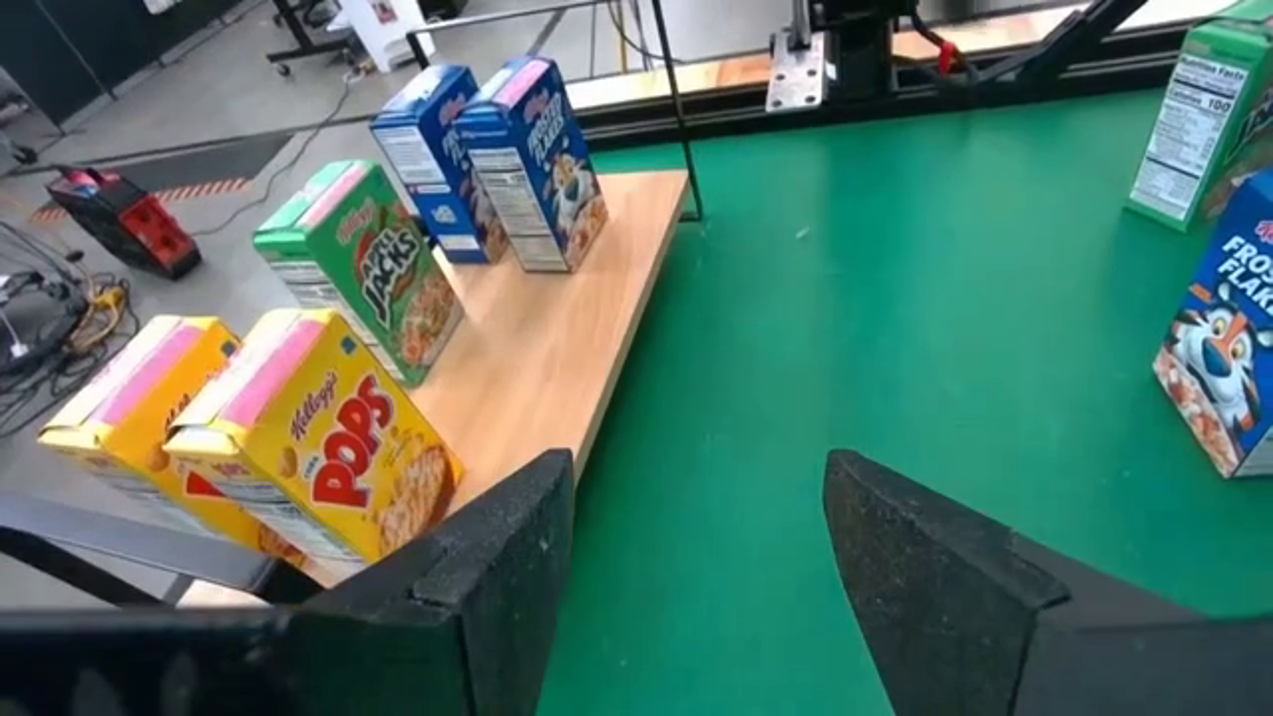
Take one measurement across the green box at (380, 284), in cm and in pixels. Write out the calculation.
Physical size ≈ 12.6 cm
Edge pixels: (303, 189), (437, 354)
Size in the image = √((437 − 303)² + (354 − 189)²) = 213 px
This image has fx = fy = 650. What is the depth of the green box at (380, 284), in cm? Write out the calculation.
Distance from the camera = focal length × physical size ÷ size in the image = 650 × 12.6 ÷ 213 = 38.5 cm
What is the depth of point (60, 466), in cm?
187.5
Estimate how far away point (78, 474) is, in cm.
182.7
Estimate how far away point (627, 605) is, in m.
0.33
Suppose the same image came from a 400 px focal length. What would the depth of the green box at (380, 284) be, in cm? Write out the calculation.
Distance from the camera = focal length × physical size ÷ size in the image = 400 × 12.6 ÷ 213 = 23.7 cm
